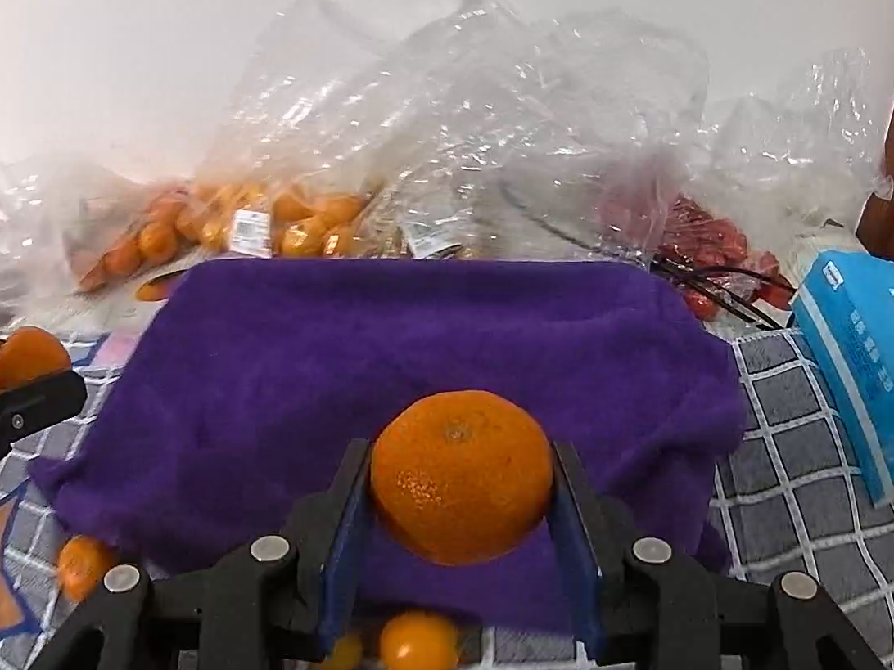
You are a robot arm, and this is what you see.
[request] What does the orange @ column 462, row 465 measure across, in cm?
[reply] About 3.9 centimeters.
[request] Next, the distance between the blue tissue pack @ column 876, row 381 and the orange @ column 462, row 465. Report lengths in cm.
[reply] About 25.8 centimeters.
